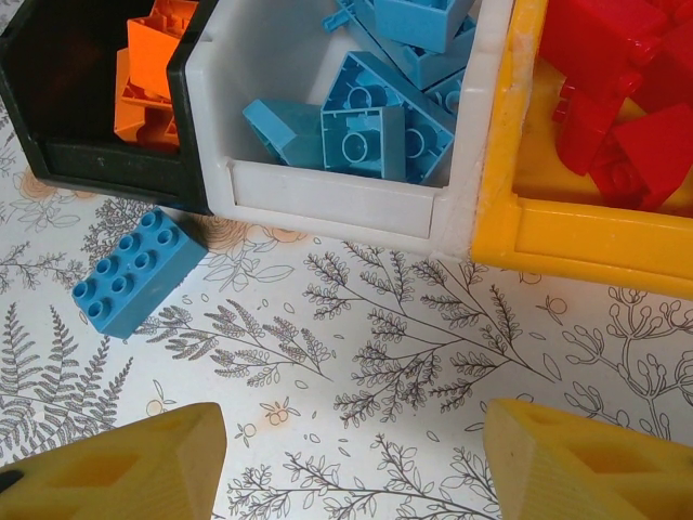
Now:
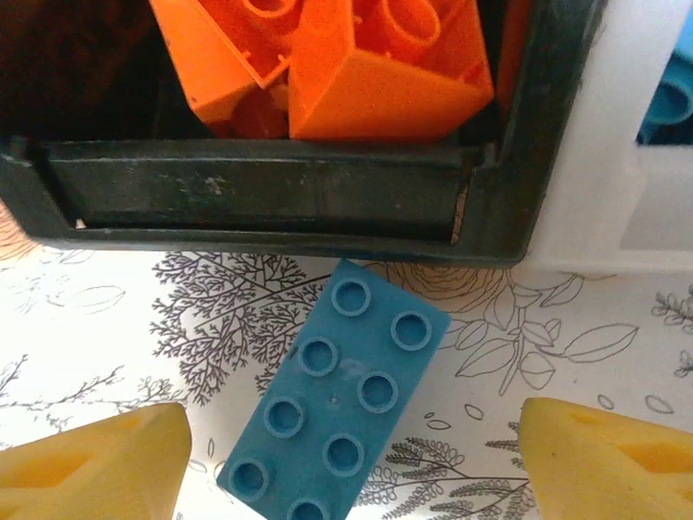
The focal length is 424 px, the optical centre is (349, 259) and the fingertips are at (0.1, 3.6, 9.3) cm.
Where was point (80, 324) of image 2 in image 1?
[56, 231]
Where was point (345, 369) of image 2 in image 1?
[136, 250]
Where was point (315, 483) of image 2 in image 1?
[103, 295]
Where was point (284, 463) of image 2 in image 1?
[96, 285]
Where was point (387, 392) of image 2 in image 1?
[145, 261]
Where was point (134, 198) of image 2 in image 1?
[74, 164]
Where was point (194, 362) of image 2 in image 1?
[96, 256]
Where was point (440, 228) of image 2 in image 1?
[176, 190]
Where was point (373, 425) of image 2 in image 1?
[135, 274]
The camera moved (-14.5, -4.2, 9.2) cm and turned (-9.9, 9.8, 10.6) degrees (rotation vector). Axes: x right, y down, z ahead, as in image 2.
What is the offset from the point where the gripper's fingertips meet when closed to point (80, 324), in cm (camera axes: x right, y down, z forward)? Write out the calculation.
Same point in image 1: (56, 231)
Lens distortion: small
Corrected for the turn = (56, 231) rotated by (9.9, -9.8, -10.6) degrees = (-81, 218)
Shift in x = -81 − 80 = -161 px
Pixels from centre = -81 − 349 = -430 px
Depth = (focal length × move right − pixels from centre × move ahead) ÷ shift = (424 × (-14.5) − (-430) × 9.2) ÷ (-161) = (-6148 − (-3956)) ÷ (-161) = -2192 ÷ (-161) = 13.6 cm
Right of the camera = (x − centre x) × depth ÷ focal length = (80 − 349) × 13.6 ÷ 424 = -8.6 cm
Down from the camera = (y − centre y) × depth ÷ focal length = (324 − 259) × 13.6 ÷ 424 = 2.1 cm
Offset = (right, down, depth) − fingertips = (-8.6, 2.1, 13.6) − (0.1, 3.6, 9.3) = (-8.7, -1.5, 4.3) cm
Between the fingers? no
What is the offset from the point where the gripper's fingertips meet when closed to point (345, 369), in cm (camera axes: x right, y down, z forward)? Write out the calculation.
Same point in image 1: (136, 250)
Lens distortion: small
Corrected for the turn = (136, 250) rotated by (9.9, -9.8, -10.6) degrees = (28, 223)
Shift in x = 28 − 345 = -317 px
Pixels from centre = 28 − 349 = -321 px
Depth = (focal length × move right − pixels from centre × move ahead) ÷ shift = (424 × (-14.5) − (-321) × 9.2) ÷ (-317) = (-6148 − (-2953.2)) ÷ (-317) = -3194.8 ÷ (-317) = 10.1 cm
Right of the camera = (x − centre x) × depth ÷ focal length = (345 − 349) × 10.1 ÷ 424 = -0.1 cm
Down from the camera = (y − centre y) × depth ÷ focal length = (369 − 259) × 10.1 ÷ 424 = 2.6 cm
Offset = (right, down, depth) − fingertips = (-0.1, 2.6, 10.1) − (0.1, 3.6, 9.3) = (-0.2, -1.0, 0.8) cm
Between the fingers? maybe
